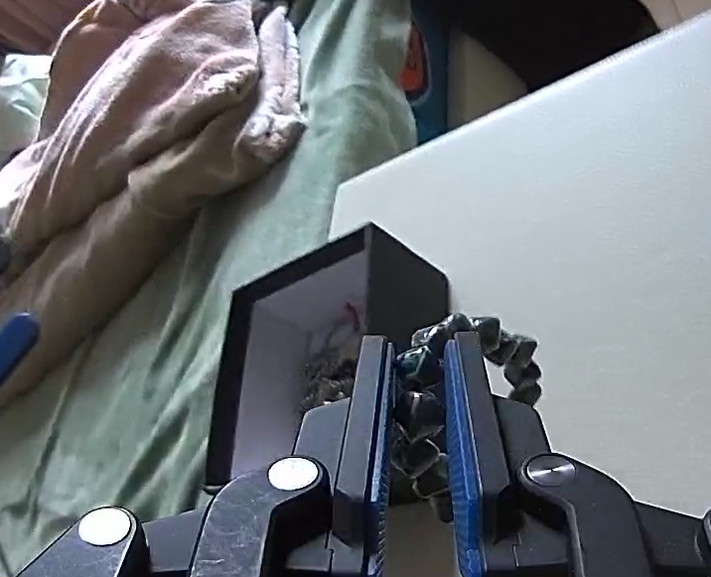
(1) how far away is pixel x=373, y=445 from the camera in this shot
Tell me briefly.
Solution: 91mm from the camera.
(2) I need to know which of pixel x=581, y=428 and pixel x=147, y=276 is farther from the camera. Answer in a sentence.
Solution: I think pixel x=147, y=276.
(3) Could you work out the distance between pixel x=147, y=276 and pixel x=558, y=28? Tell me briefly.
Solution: About 605mm, straight-line.
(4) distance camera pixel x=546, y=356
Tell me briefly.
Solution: Depth: 244mm.
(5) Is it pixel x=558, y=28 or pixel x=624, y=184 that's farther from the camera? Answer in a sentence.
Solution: Pixel x=558, y=28 lies farther out.
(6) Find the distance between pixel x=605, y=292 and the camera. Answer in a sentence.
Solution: The camera is 235mm from pixel x=605, y=292.
